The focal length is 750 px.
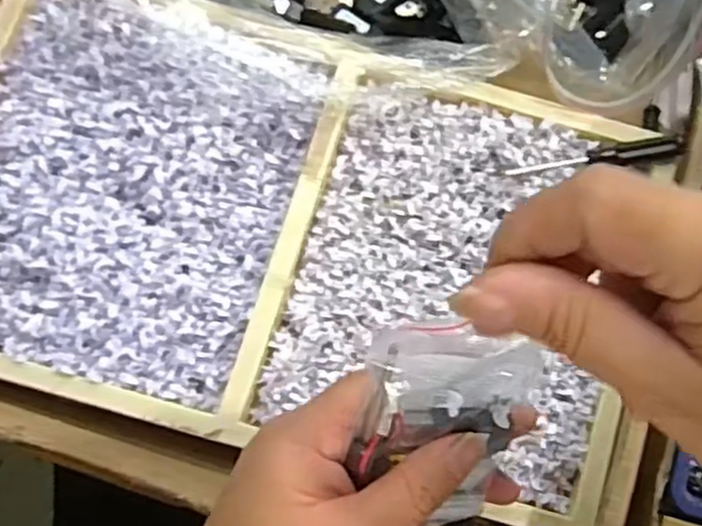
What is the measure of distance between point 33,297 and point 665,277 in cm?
27.5

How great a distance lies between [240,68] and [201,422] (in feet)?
0.545

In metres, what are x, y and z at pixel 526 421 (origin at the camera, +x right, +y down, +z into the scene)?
(0.064, 0.057, 0.263)

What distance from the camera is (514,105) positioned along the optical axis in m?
0.360

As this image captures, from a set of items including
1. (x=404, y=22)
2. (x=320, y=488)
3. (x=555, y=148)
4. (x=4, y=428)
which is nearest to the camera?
(x=320, y=488)

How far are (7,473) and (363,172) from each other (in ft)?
3.110

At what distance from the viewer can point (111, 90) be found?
365mm

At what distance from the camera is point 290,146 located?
1.218 feet

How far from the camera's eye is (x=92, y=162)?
35.7 cm

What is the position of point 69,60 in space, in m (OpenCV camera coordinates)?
(-0.126, -0.091, 0.372)

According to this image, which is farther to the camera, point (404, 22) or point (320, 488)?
point (404, 22)

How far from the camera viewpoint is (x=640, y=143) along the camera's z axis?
34.9 centimetres

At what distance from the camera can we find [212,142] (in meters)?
0.370

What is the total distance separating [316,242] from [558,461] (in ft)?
0.487

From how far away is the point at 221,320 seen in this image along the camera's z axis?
34.4 cm

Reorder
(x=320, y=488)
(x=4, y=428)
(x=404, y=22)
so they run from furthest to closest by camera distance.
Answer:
(x=404, y=22)
(x=4, y=428)
(x=320, y=488)

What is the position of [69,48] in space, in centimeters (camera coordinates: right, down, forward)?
(-12.7, -9.7, 37.3)

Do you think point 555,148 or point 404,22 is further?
point 404,22

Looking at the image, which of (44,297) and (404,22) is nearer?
(44,297)

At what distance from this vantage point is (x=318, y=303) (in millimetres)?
352

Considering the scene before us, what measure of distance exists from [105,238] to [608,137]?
0.771ft

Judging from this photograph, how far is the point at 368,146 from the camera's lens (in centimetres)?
36.7

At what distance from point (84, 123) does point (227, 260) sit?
0.283 ft
